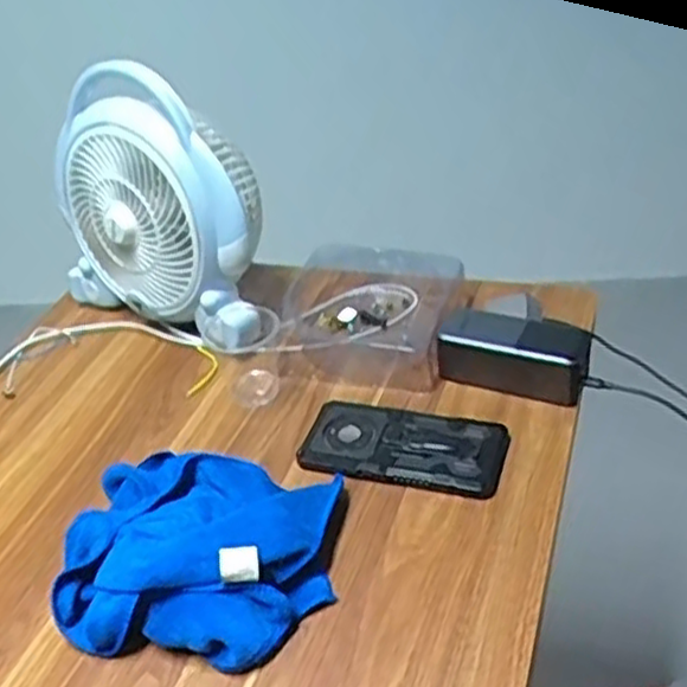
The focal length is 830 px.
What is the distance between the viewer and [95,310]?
982mm

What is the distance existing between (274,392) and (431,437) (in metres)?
0.18

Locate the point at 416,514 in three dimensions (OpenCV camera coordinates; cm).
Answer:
(5.7, 13.5, 64.4)

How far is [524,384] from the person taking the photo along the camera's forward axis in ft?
2.41

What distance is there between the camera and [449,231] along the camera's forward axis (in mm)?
836

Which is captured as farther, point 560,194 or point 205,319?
point 205,319

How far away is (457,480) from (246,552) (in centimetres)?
18.9

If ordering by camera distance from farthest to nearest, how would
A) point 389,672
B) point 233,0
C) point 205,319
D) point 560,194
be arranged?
point 233,0
point 205,319
point 560,194
point 389,672

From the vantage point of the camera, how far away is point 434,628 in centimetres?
55.9

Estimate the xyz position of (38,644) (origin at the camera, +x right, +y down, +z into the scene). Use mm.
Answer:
(-218, 215, 585)

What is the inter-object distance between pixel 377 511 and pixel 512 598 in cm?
13.3

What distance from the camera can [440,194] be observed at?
0.78 meters

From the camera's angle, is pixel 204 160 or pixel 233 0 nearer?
pixel 204 160

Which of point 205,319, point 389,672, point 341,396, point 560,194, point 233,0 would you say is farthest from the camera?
point 233,0

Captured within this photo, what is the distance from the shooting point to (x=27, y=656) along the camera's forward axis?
57.8 centimetres

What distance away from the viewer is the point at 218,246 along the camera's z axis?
0.82 meters

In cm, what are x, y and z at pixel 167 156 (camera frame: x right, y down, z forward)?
(-17.0, -18.0, 81.0)

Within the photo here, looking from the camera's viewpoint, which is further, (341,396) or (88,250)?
(88,250)

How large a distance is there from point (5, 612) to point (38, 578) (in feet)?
0.11

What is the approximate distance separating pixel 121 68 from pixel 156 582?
52.7 cm

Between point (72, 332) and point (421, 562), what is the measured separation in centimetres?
52.1

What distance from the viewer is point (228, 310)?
0.84 meters

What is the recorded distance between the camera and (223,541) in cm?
56.8
